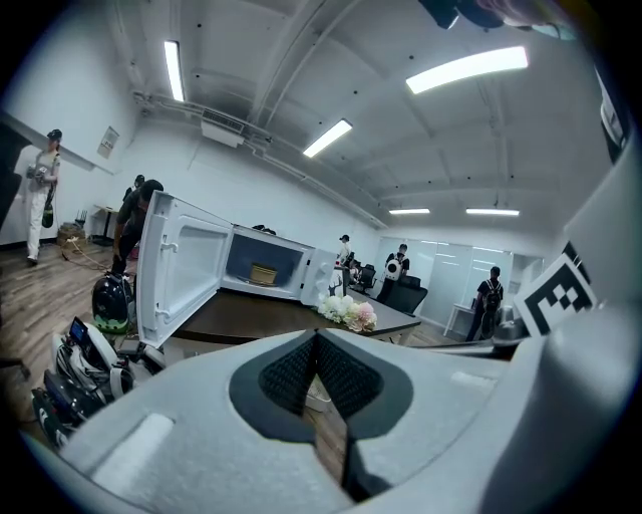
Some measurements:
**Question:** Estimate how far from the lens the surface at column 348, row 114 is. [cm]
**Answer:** Roughly 232 centimeters.

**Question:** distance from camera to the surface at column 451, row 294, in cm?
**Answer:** Estimated at 327 centimeters.

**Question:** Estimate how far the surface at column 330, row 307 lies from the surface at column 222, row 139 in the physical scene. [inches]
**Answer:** Best guess: 161 inches.

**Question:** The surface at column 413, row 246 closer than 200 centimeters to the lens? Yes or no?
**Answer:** No.

